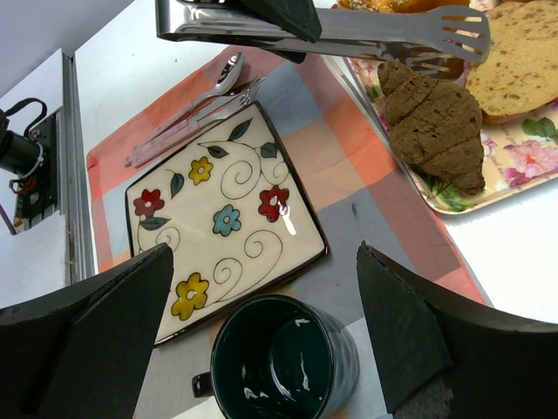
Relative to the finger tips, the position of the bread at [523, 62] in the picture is higher.
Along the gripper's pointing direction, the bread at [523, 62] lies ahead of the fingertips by 184 millimeters.
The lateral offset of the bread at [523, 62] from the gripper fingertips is 200 millimeters to the right.
